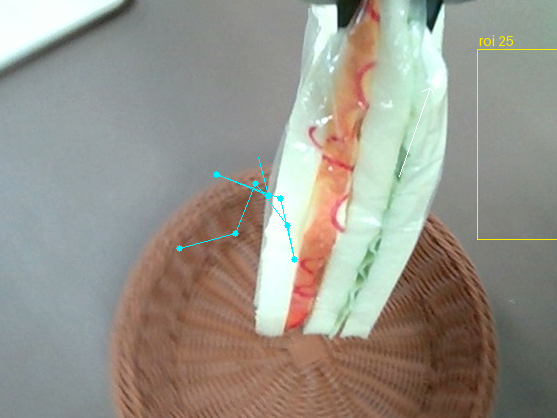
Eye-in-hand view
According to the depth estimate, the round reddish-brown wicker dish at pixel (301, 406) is 412 mm from the camera.
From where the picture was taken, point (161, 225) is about 462 mm away.
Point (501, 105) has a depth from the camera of 533 mm.
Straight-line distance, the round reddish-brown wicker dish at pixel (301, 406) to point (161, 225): 195 mm.
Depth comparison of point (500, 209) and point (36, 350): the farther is point (500, 209).
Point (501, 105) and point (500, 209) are 117 mm apart.
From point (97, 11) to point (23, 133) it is 139 mm.
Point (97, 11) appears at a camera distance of 515 mm.
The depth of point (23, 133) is 477 mm.
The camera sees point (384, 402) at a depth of 420 mm.
